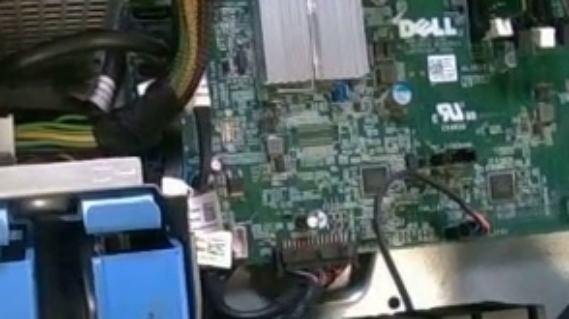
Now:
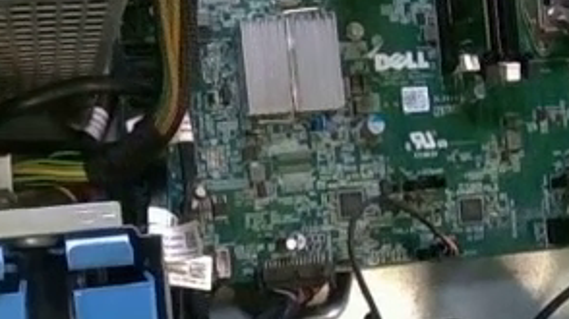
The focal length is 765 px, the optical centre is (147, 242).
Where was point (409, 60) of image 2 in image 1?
[435, 27]
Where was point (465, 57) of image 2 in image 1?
[496, 21]
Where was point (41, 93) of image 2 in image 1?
[46, 48]
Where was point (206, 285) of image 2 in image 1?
[225, 262]
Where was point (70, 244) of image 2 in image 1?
[86, 205]
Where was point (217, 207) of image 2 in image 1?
[233, 183]
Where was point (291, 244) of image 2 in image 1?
[312, 222]
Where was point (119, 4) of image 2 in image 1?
out of view
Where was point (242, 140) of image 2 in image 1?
[259, 111]
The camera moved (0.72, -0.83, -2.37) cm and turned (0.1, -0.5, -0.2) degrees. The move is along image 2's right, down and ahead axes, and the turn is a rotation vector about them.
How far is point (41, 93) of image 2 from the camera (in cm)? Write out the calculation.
Match in image 1: (46, 48)
Lens distortion: small
Without the rotation = (46, 48) rotated by (-0.1, 0.5, 0.2) degrees = (54, 49)
Parallax in y = 49 − 93 = -44 px
Pixels from centre = 49 − 242 = -193 px
Depth = (focal length × move down − pixels from centre × move ahead) ÷ parallax = (765 × (-0.83) − (-193) × (-2.37)) ÷ (-44) = (-634.95 − 457.41) ÷ (-44) = -1092.36 ÷ (-44) = 24.8 cm
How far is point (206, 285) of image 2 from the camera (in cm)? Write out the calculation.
Match in image 1: (225, 262)
Lens distortion: small
Without the rotation = (225, 262) rotated by (-0.1, 0.5, 0.2) degrees = (232, 264)
Parallax in x = 232 − 206 = 26 px
Pixels from centre = 232 − 147 = 85 px
Depth = (focal length × move right − pixels from centre × move ahead) ÷ parallax = (765 × 0.72 − 85 × (-2.37)) ÷ 26 = (550.8 − (-201.45)) ÷ 26 = 752.25 ÷ 26 = 28.9 cm
